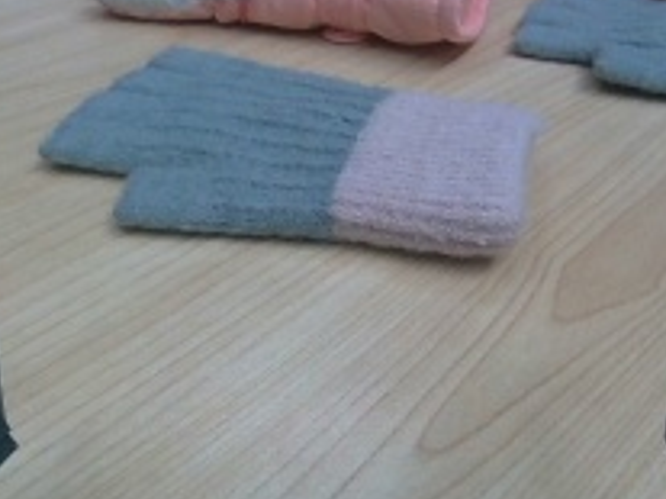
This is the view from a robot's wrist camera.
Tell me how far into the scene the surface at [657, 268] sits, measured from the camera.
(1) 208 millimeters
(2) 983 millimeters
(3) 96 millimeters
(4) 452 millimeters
1
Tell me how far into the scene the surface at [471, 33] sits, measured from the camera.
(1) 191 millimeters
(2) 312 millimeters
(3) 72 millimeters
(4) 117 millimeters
2
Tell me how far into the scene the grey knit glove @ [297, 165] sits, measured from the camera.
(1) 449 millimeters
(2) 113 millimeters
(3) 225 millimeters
3
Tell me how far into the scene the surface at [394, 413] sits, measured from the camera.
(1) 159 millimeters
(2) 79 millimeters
1
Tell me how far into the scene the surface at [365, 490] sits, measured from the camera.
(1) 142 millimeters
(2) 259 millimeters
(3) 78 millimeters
1
